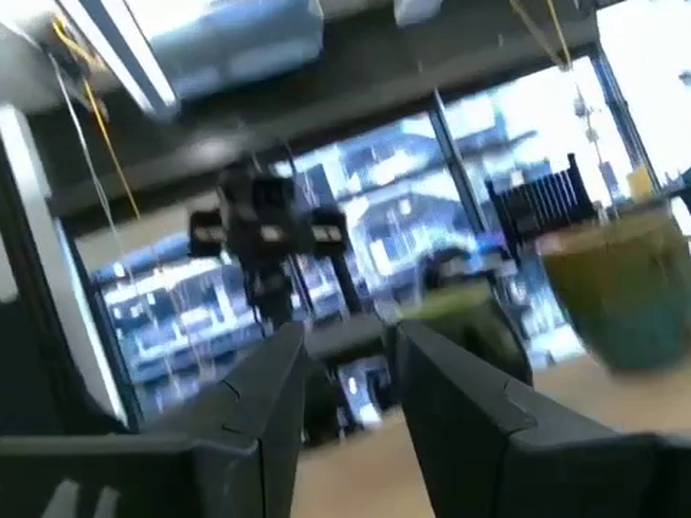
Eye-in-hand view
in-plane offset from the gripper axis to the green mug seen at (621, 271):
22 cm right, 7 cm down
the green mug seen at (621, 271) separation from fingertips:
32 cm
